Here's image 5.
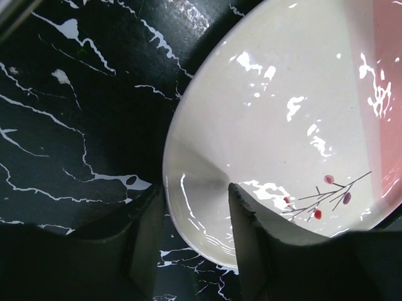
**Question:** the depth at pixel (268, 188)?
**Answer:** Somewhere near 6.5 inches.

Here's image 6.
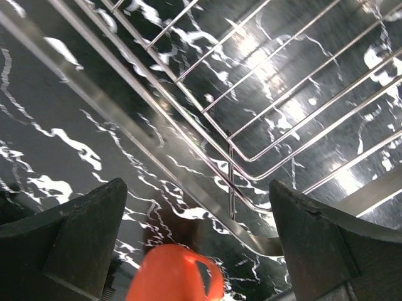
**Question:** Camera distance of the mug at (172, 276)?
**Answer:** Its depth is about 8.9 inches.

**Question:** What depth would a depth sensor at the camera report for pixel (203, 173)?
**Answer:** Approximately 9.4 inches.

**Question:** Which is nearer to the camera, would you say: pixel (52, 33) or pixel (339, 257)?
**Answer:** Pixel (339, 257) is the nearer one.

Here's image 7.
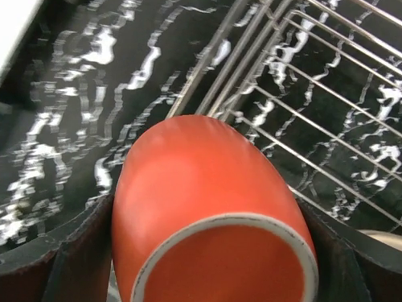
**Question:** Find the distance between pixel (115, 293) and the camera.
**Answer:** Depth: 14.9 inches.

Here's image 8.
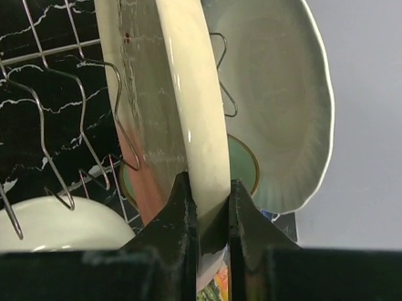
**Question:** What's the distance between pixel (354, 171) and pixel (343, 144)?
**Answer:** Close to 2.0 inches.

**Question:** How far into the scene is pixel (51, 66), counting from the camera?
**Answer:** I'd say 11.7 inches.

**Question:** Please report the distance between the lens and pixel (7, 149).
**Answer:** The depth is 11.1 inches.

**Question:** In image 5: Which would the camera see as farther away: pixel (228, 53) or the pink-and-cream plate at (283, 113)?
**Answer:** The pink-and-cream plate at (283, 113) is deeper.

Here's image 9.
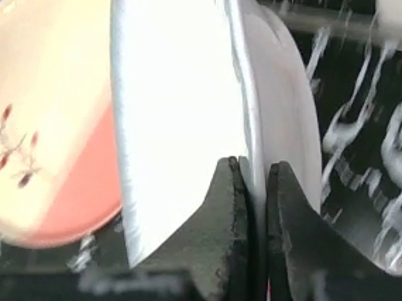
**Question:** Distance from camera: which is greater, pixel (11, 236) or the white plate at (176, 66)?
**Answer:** Pixel (11, 236) is further.

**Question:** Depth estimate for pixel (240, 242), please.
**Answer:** About 3.6 inches from the camera.

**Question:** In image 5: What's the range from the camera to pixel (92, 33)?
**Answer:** Estimated at 4.1 inches.

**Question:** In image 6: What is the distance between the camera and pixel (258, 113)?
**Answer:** I'd say 8.5 inches.

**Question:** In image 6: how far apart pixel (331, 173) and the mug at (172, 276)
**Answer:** Around 7.2 inches, point to point.

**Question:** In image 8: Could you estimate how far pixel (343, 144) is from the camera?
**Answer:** Around 22.0 inches.

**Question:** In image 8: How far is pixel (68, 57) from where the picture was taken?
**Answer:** Estimated at 12.0 inches.

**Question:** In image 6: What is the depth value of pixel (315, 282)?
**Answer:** It's about 3.6 inches away.

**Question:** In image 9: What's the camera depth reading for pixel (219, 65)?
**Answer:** Estimated at 8.6 inches.

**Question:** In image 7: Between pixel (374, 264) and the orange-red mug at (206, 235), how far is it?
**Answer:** I get 1.7 inches.

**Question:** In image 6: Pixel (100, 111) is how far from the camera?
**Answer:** 8.2 inches from the camera.

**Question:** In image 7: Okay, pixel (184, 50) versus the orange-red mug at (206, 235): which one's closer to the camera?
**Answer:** The orange-red mug at (206, 235) is nearer.

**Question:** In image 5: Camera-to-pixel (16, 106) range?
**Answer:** Close to 4.4 inches.

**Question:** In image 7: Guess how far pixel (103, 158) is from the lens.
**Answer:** 14.1 inches or so.

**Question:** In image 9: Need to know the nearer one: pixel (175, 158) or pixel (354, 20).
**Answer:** Pixel (175, 158), by the look of it.

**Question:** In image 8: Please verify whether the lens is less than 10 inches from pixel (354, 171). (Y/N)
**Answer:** N

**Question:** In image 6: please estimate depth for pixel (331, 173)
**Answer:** Pixel (331, 173) sits about 9.6 inches away.

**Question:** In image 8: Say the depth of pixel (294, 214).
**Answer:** Maybe 27.8 inches.

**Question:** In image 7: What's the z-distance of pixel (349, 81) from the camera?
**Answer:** Maybe 11.1 inches.

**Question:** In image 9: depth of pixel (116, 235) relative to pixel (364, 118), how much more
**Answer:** Looks like 2.7 inches.

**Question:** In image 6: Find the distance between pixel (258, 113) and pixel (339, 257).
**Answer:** It comes to 6.1 inches.

